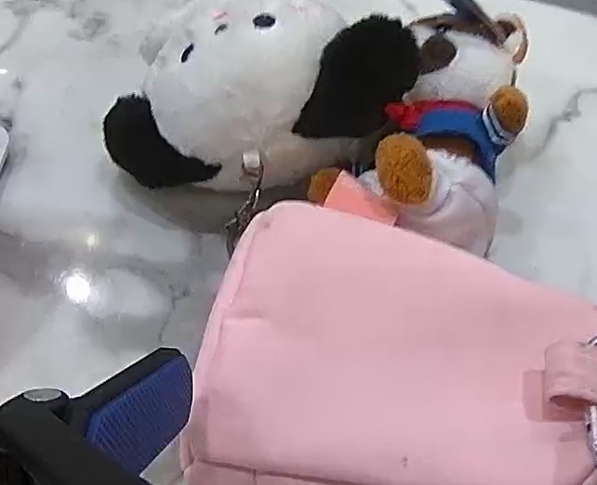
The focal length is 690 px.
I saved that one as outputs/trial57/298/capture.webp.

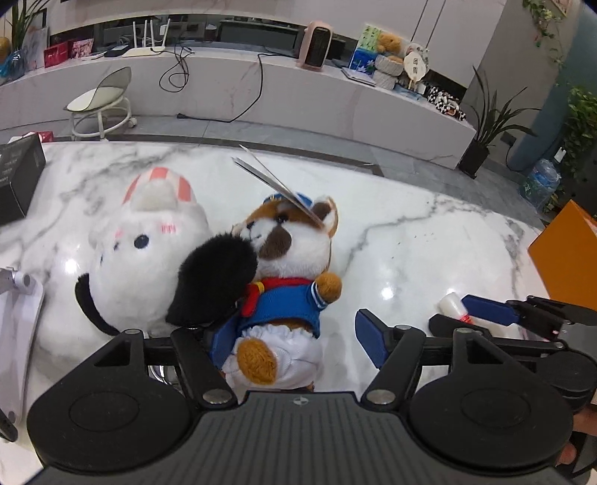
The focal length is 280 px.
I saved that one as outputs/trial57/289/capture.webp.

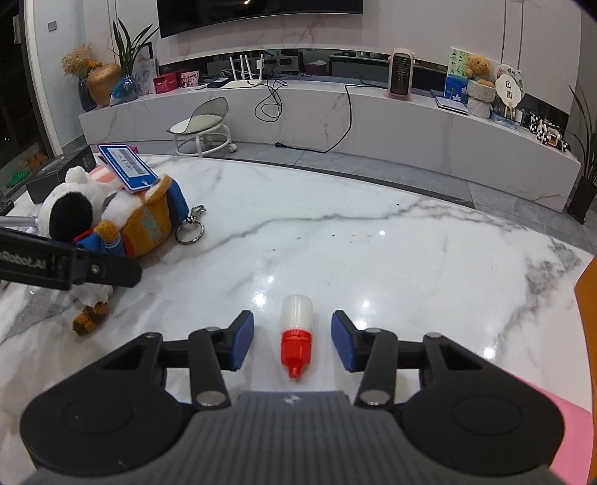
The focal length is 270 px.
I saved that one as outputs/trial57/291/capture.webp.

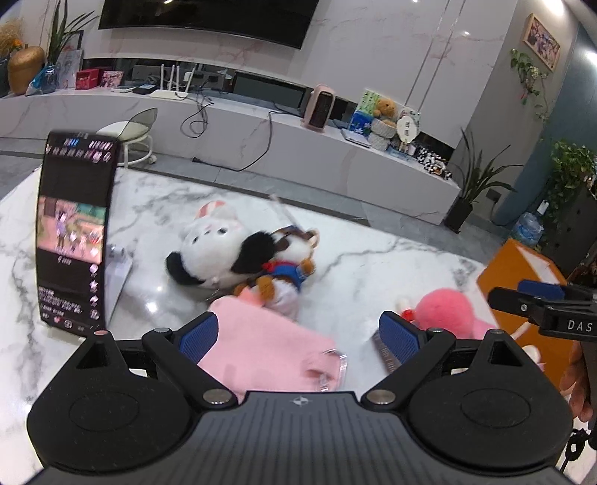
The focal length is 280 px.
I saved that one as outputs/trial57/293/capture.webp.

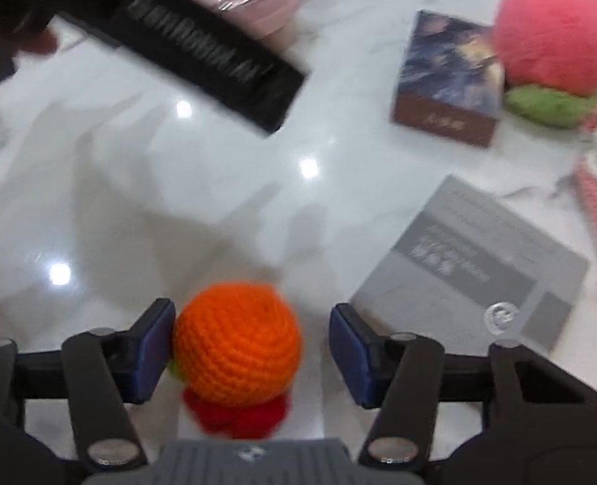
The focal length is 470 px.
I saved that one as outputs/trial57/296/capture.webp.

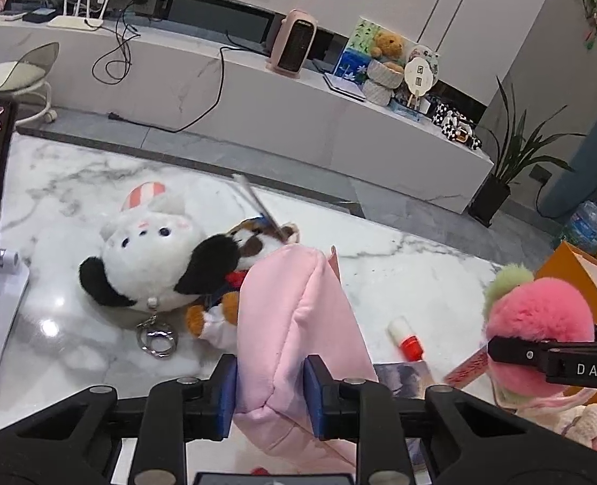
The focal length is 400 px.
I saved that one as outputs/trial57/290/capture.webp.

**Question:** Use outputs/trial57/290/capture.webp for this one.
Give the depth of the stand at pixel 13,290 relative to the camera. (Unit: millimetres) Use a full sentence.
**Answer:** The range from the camera to the stand at pixel 13,290 is 236 mm.

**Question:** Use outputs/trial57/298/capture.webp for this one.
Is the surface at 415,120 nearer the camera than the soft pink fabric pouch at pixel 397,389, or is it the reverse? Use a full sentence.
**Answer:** Depth-wise, of the surface at 415,120 and the soft pink fabric pouch at pixel 397,389, the nearer is the soft pink fabric pouch at pixel 397,389.

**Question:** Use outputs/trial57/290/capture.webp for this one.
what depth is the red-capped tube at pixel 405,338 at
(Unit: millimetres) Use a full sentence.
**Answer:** The red-capped tube at pixel 405,338 is at a depth of 356 mm.

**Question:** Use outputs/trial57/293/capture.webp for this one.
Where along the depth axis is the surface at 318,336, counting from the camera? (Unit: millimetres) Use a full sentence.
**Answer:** The photo places the surface at 318,336 at a depth of 227 mm.

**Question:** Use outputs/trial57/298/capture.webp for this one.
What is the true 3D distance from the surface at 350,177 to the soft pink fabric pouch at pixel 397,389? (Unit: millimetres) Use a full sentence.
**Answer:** The distance of the surface at 350,177 from the soft pink fabric pouch at pixel 397,389 is about 77 mm.

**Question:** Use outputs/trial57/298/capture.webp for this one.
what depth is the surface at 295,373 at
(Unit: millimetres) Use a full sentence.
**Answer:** In camera coordinates, the surface at 295,373 has a depth of 173 mm.

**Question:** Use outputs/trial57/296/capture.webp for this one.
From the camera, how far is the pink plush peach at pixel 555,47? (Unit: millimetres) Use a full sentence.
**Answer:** From where the picture was taken, the pink plush peach at pixel 555,47 is about 214 mm away.

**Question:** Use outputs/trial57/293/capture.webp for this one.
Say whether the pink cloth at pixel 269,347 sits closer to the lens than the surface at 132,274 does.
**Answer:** yes

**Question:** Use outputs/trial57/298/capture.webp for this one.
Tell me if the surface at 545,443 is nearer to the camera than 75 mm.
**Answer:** no

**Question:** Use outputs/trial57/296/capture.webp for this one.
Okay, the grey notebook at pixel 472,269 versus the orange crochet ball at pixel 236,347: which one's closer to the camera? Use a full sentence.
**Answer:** In the depth comparison of the grey notebook at pixel 472,269 and the orange crochet ball at pixel 236,347, the closer one is the orange crochet ball.

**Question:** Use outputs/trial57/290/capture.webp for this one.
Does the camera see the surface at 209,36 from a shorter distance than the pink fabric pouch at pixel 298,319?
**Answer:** no

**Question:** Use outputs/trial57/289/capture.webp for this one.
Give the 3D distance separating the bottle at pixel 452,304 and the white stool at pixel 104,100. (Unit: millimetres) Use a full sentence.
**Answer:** The Euclidean distance from the bottle at pixel 452,304 to the white stool at pixel 104,100 measures 1236 mm.

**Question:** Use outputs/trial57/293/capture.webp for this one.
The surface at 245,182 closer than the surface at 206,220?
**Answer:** no

